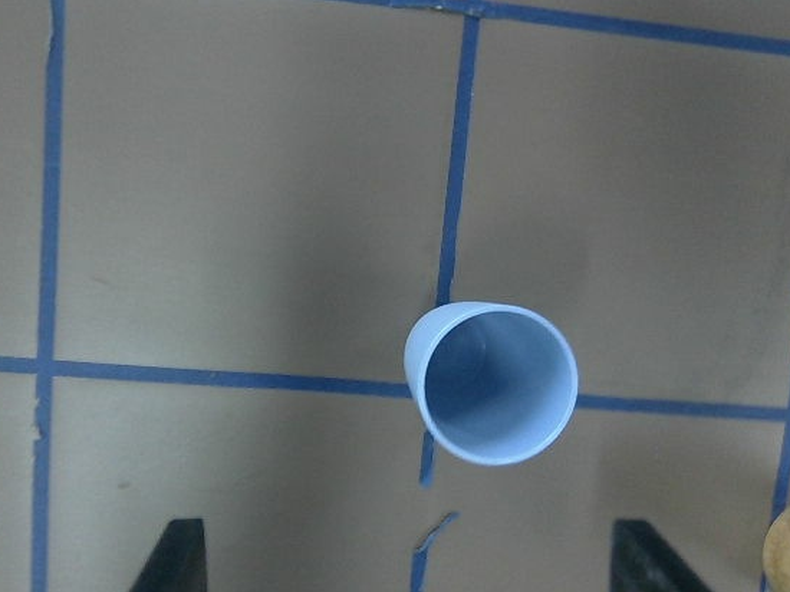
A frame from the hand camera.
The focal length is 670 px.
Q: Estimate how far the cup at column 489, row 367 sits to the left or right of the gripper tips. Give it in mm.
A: 72 mm to the right or so.
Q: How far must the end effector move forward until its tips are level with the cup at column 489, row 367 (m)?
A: Something like 0.257 m.
